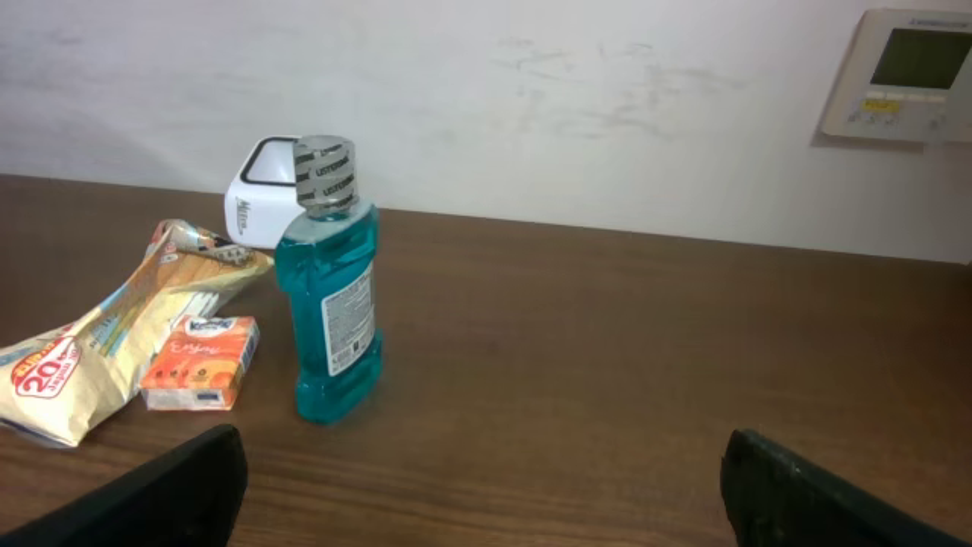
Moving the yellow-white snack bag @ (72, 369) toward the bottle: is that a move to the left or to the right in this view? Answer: right
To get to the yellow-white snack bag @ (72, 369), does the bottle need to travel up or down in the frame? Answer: down
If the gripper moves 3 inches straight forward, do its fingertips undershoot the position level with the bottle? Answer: yep
